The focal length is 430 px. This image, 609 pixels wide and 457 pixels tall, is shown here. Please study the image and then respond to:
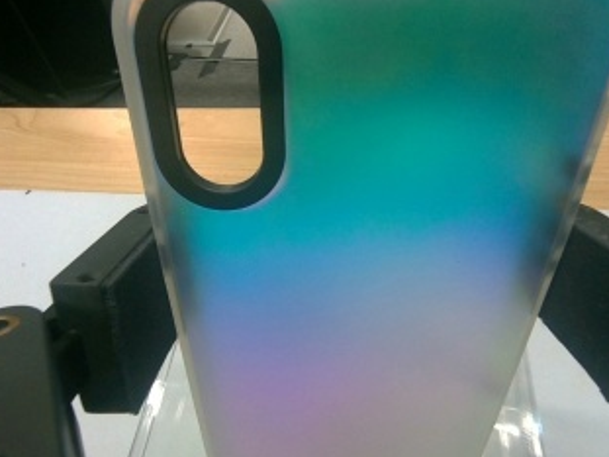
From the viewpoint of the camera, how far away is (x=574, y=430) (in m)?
0.157

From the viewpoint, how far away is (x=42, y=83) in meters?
1.243

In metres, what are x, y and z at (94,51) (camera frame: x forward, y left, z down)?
(1.308, 0.628, -0.531)

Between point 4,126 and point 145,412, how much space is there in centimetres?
29.0

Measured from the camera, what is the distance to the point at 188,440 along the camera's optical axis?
0.177m

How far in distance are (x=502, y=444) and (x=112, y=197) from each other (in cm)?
24.1

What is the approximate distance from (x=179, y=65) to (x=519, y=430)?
1.680 m

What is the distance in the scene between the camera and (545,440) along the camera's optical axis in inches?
6.18

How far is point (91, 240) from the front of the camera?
24.6 cm

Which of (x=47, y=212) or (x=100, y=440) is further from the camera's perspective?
(x=47, y=212)

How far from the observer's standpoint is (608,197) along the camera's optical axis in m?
0.245

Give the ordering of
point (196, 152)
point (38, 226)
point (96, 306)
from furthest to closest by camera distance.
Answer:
point (196, 152), point (38, 226), point (96, 306)

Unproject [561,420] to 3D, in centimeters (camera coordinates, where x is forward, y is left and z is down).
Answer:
(16.0, -10.0, 7.5)

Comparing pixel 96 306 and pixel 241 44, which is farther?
pixel 241 44

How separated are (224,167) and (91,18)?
1.231m

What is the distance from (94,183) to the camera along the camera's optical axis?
303 mm

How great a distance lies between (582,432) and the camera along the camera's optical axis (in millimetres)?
156
